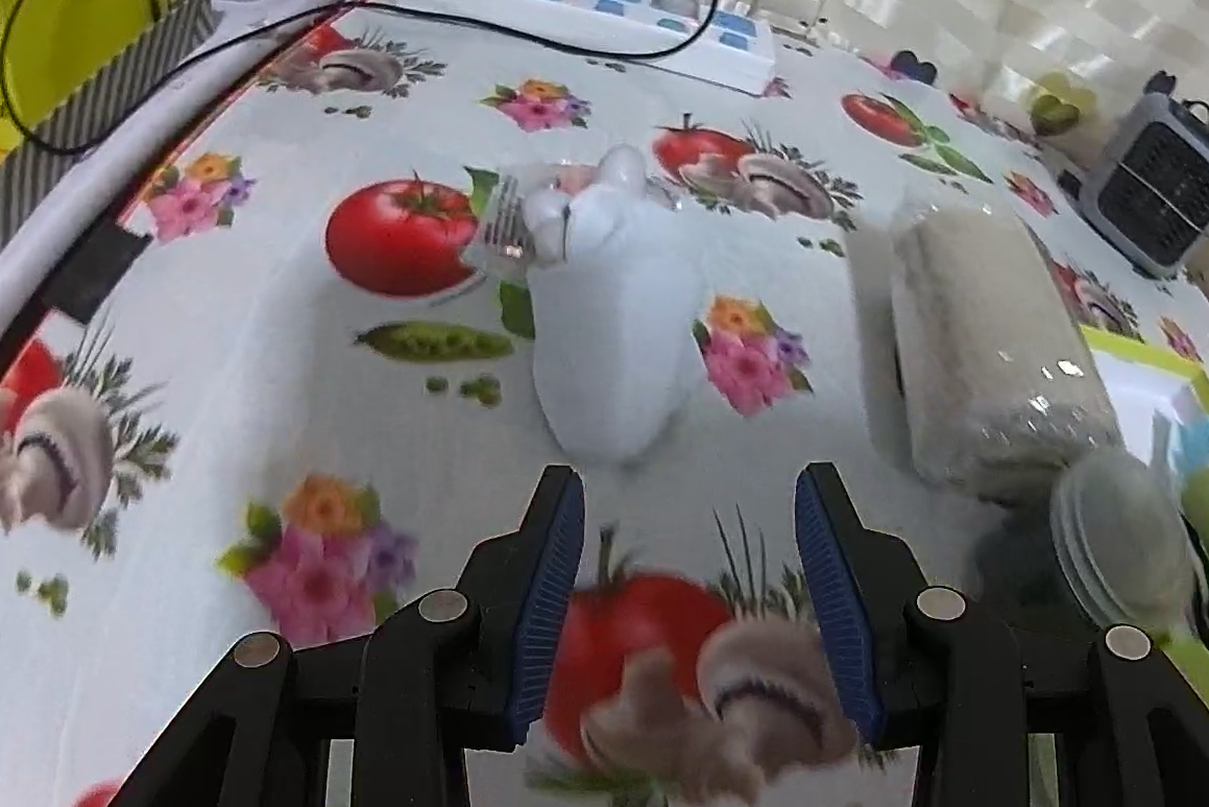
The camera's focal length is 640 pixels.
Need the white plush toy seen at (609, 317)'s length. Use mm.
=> about 99 mm
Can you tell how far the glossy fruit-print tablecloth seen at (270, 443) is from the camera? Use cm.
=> about 16.7 cm
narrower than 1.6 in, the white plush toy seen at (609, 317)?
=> nope
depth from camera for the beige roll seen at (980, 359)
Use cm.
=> about 20.9 cm
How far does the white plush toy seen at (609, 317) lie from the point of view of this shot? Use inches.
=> about 7.2 in
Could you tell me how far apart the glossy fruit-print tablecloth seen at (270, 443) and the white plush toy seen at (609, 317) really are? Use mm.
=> about 115 mm
